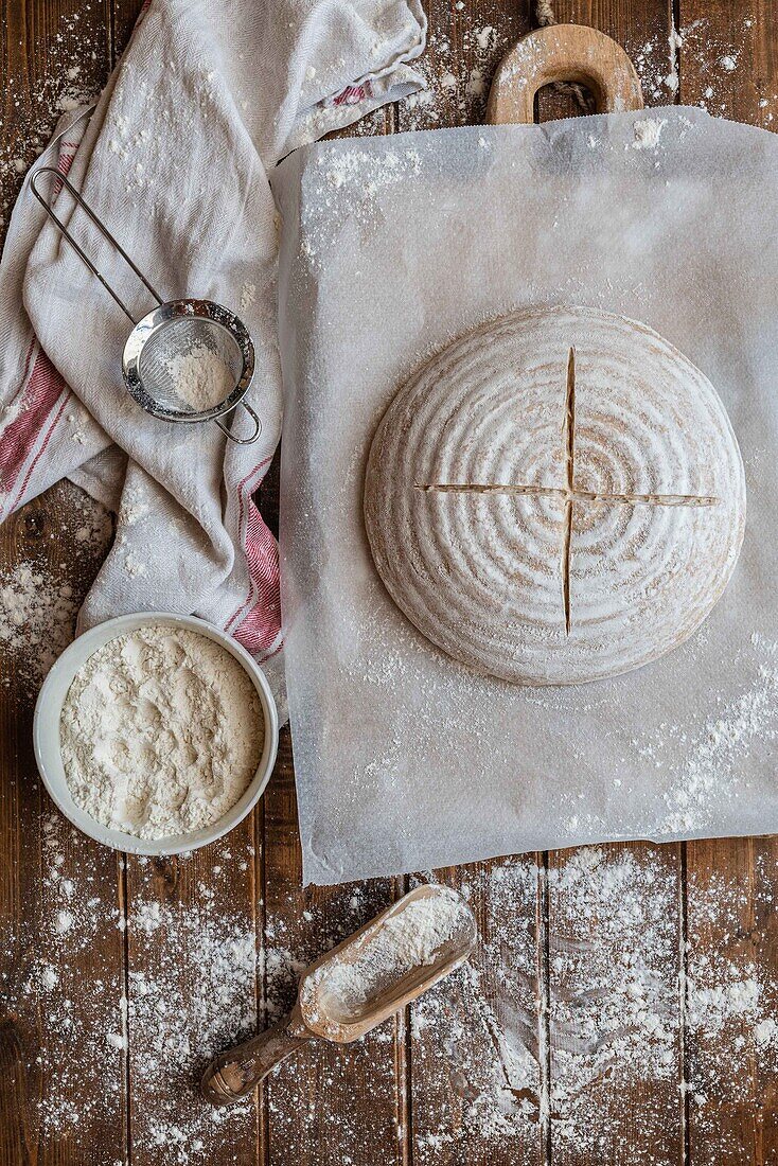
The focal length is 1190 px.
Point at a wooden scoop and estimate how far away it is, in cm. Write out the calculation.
Position in the image: (356, 986)
Opposite edges: (205, 1095), (465, 904)
Span in the image = √((465 − 205)² + (1095 − 904)²) = 323 px
Real span ≈ 20.4 cm
Depth = focal length × real span / span in the image = 1190 × 20.4 / 323 = 75.2 cm
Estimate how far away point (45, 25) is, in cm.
76.5
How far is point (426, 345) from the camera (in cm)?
72.2
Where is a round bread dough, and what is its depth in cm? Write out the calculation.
Position in the image: (557, 497)
Opposite edges: (382, 573), (728, 420)
Span in the image = √((728 − 382)² + (573 − 420)²) = 378 px
Real span ≈ 22.1 cm
Depth = focal length × real span / span in the image = 1190 × 22.1 / 378 = 69.6 cm
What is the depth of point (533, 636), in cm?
69.7
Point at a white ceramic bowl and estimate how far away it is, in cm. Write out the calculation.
Position in the image: (54, 719)
Opposite edges: (42, 688), (262, 793)
Span in the image = √((262 − 42)² + (793 − 688)²) = 244 px
Real span ≈ 14.7 cm
Depth = focal length × real span / span in the image = 1190 × 14.7 / 244 = 71.7 cm
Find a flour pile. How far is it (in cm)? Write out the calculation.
Position in the image: (161, 731)
Opposite edges: (126, 831), (194, 633)
Span in the image = √((194 − 126)² + (831 − 633)²) = 209 px
Real span ≈ 12.8 cm
Depth = focal length × real span / span in the image = 1190 × 12.8 / 209 = 72.9 cm
